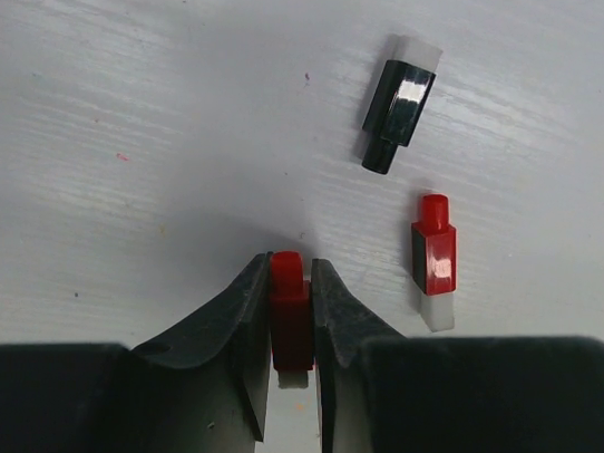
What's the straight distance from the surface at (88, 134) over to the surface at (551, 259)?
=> 16.9 cm
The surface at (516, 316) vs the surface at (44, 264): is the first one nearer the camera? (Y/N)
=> N
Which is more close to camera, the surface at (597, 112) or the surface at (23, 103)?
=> The surface at (23, 103)
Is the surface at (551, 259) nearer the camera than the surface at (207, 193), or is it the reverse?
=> The surface at (207, 193)
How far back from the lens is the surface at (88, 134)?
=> 12.7 cm
